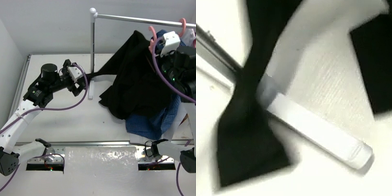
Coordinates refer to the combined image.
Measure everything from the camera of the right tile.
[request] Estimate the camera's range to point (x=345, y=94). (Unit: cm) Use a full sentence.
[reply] Point (x=345, y=94) lies at roughly 47.4 cm from the camera.
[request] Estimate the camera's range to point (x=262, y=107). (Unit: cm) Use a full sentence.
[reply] Point (x=262, y=107) lies at roughly 48.7 cm from the camera.
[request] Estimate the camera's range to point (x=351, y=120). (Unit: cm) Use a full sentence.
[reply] Point (x=351, y=120) lies at roughly 46.0 cm from the camera.
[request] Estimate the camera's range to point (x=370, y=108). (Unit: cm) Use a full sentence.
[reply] Point (x=370, y=108) lies at roughly 45.6 cm from the camera.
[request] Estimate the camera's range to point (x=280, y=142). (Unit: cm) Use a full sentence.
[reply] Point (x=280, y=142) lies at roughly 47.9 cm from the camera.
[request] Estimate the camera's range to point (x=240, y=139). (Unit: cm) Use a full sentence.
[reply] Point (x=240, y=139) lies at roughly 49.4 cm from the camera.
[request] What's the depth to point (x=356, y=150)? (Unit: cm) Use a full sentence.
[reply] In camera coordinates, point (x=356, y=150) has a depth of 42.1 cm.
